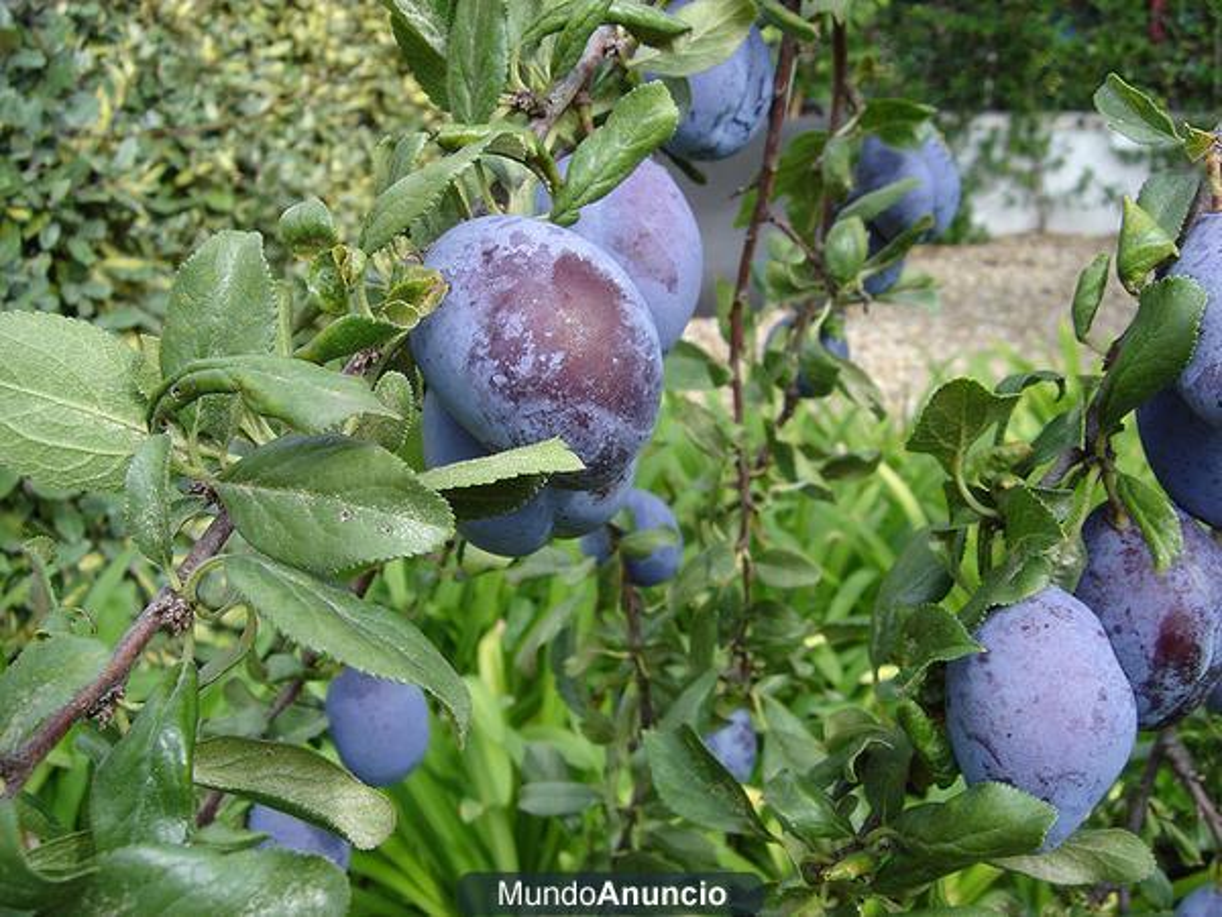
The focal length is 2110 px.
The unripe plum located at x=540, y=343 has a width of 43 mm.
The length of the green leaf located at x=349, y=630 is about 48 mm.
A string stretched from the serrated leaf located at x=275, y=390 to the green leaf located at x=349, y=630 would measure 42 mm.
